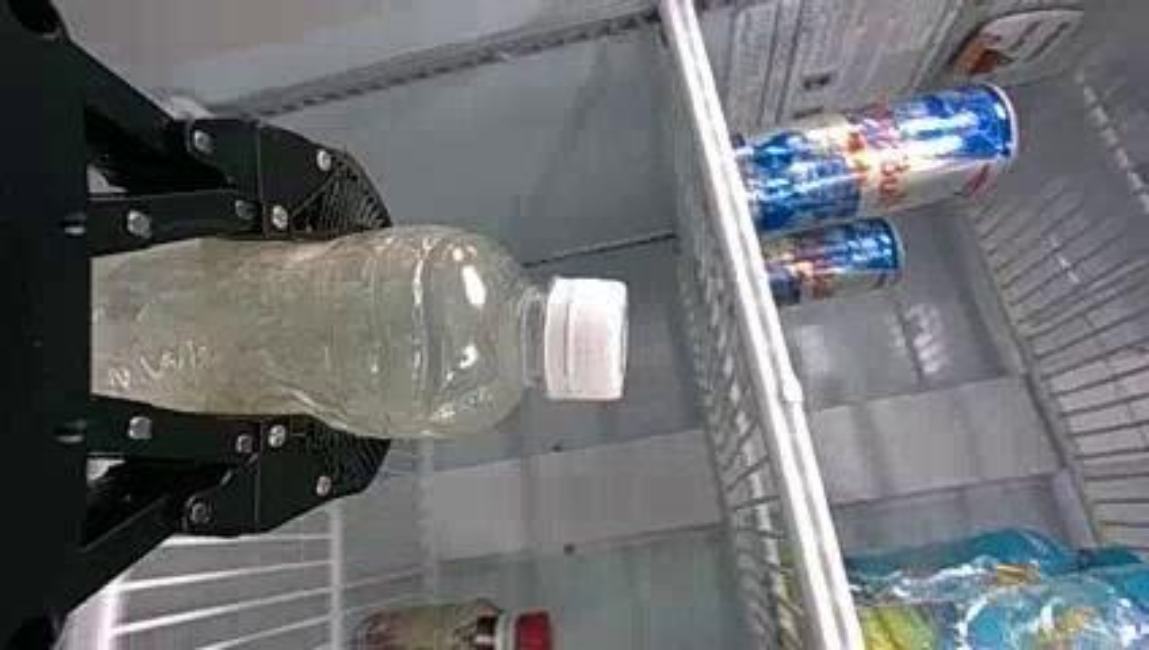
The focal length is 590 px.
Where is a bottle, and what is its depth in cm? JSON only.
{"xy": [407, 331], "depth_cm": 13.0}
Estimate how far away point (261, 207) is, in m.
0.129
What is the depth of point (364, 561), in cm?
54.4
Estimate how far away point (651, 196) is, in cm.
51.6
